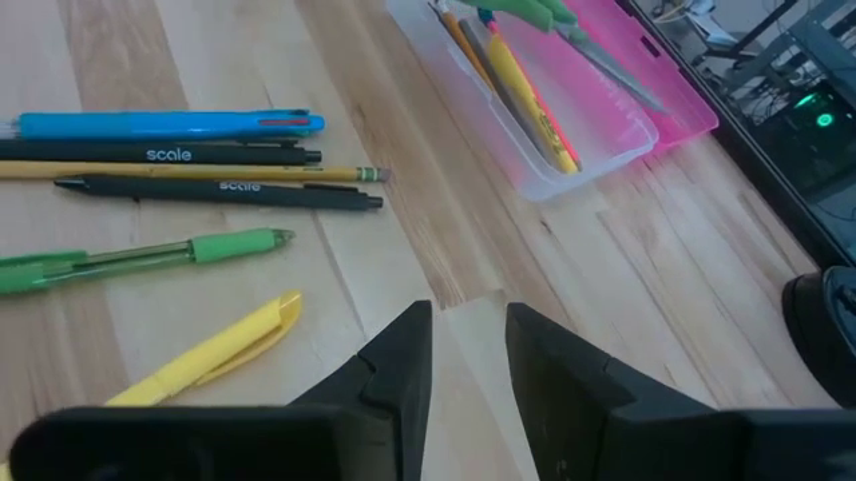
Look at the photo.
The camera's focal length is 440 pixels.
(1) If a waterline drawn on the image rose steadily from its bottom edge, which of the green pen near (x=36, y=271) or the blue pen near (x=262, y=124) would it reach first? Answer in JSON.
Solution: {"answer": "the green pen"}
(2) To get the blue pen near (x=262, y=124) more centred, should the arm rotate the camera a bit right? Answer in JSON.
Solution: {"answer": "no"}
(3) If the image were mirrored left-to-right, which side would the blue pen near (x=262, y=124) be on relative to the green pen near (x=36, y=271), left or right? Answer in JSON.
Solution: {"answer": "left"}
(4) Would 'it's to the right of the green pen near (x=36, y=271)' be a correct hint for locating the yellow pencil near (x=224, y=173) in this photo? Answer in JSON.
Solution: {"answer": "yes"}
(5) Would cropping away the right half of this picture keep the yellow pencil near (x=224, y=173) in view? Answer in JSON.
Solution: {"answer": "yes"}
